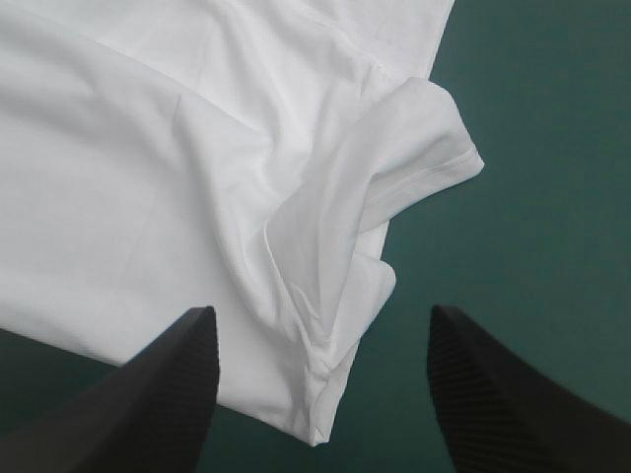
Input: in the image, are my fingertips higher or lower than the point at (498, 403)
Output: Higher.
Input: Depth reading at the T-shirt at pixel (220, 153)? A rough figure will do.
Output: 31 centimetres.
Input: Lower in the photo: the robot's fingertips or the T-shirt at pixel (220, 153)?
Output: The robot's fingertips.
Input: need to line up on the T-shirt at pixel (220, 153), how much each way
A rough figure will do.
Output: Left by 6 centimetres and up by 0 centimetres.
